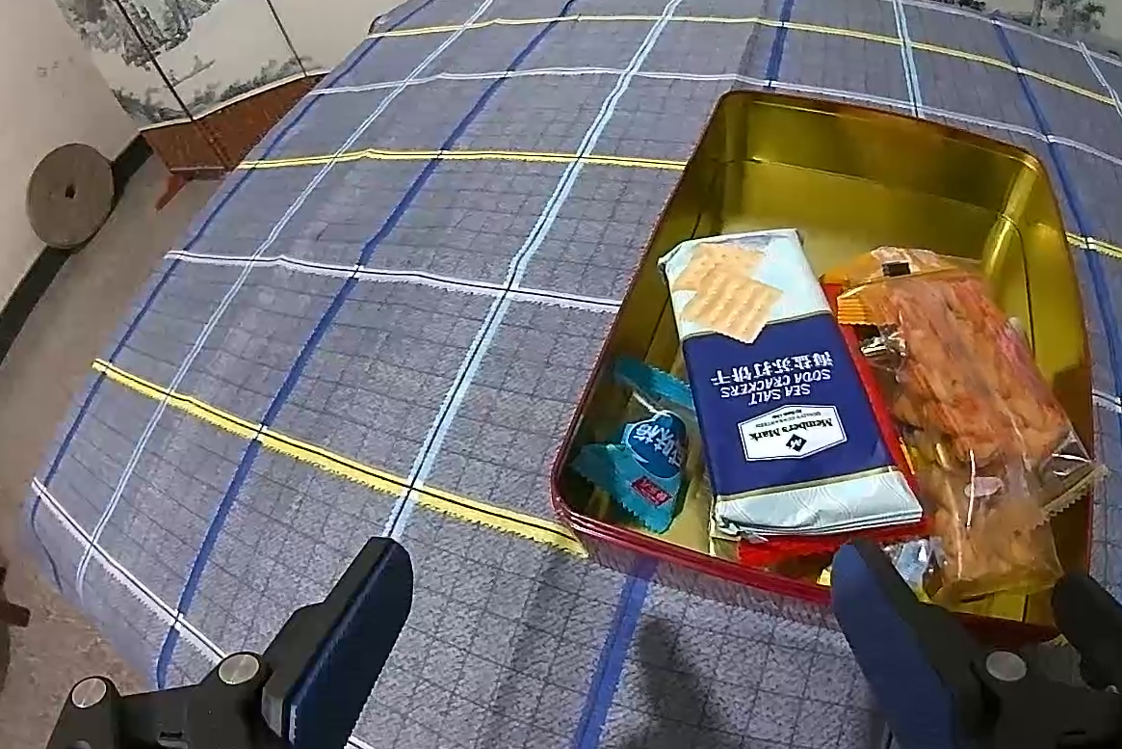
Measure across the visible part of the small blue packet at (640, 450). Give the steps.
True span ≈ 5.3 cm
Edges: (618, 503), (673, 377)
Span in pixels = √((673 − 618)² + (503 − 377)²) = 137 px
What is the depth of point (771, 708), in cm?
17.4
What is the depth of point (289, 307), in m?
0.31
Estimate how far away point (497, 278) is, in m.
0.29
